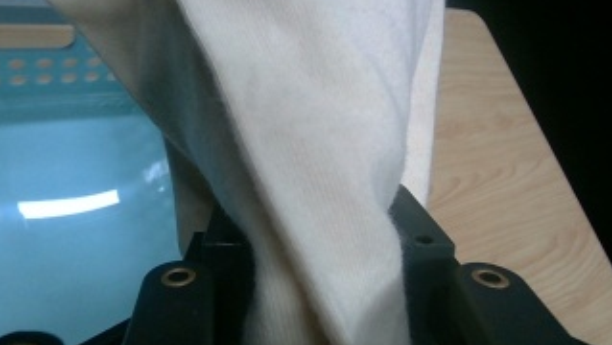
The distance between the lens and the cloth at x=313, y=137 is 0.07 m.
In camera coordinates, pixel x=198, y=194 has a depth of 0.10 m.
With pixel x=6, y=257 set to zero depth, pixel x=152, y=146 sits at 0.07 m.
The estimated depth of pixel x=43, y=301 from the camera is 0.23 m.
